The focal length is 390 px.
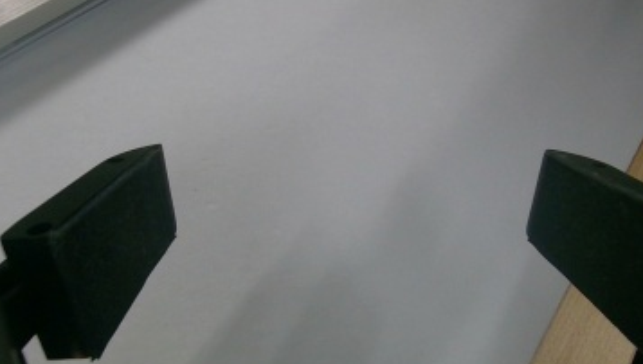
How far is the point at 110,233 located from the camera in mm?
77

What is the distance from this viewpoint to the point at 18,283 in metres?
0.07

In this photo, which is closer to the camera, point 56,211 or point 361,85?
point 56,211

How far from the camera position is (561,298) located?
0.14 metres

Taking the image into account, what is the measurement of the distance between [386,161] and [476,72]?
2.85 inches

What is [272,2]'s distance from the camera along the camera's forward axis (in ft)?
0.72

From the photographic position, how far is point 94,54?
0.656ft

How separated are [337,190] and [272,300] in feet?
0.16

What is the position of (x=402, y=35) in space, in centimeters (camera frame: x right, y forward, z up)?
(4.3, 20.7, 7.9)

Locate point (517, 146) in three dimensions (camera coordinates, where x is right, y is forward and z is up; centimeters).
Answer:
(8.6, 16.9, 1.5)

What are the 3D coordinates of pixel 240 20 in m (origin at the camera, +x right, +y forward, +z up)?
(-0.045, 0.213, 0.089)

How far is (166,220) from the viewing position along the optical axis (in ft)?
0.32

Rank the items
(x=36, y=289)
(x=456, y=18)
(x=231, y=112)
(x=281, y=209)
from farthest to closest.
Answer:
(x=456, y=18) → (x=231, y=112) → (x=281, y=209) → (x=36, y=289)

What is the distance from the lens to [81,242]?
0.07 m

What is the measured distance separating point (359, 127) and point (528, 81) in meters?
0.09

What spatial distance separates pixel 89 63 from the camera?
0.20 meters

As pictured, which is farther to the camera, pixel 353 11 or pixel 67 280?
pixel 353 11

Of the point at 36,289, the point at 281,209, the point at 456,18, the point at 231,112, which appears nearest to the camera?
the point at 36,289

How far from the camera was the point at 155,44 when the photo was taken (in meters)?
0.20

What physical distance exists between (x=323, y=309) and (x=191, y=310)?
45mm

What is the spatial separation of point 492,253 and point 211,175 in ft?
0.37

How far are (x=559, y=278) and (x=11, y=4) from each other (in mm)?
281
